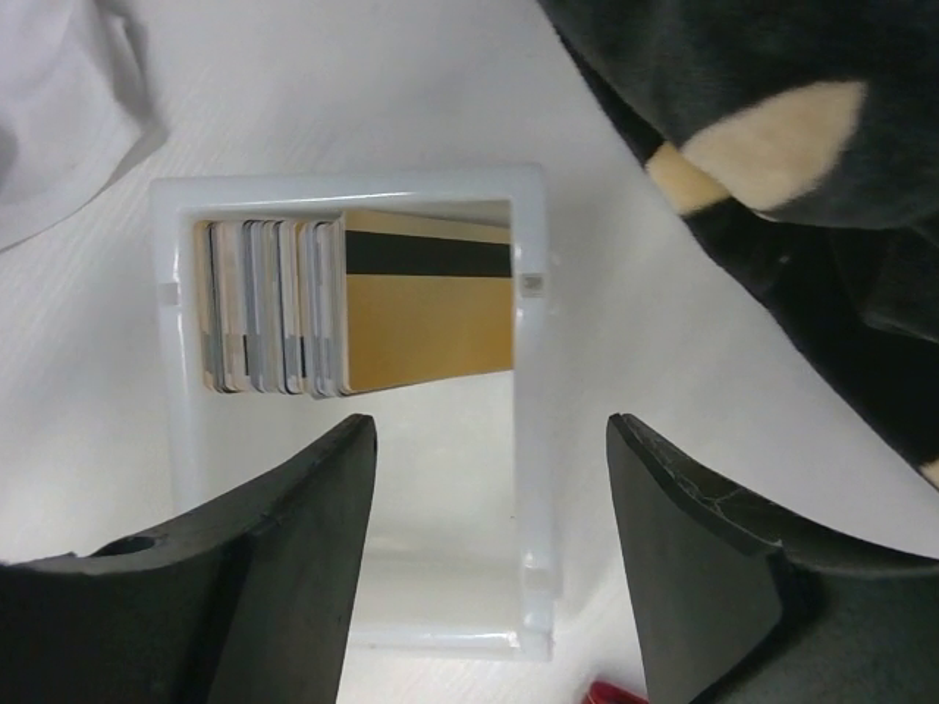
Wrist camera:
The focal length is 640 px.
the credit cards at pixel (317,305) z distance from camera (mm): 192
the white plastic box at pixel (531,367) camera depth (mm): 188
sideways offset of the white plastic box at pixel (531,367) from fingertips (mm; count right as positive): 12
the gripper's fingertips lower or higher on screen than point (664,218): lower
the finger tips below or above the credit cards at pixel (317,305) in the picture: below
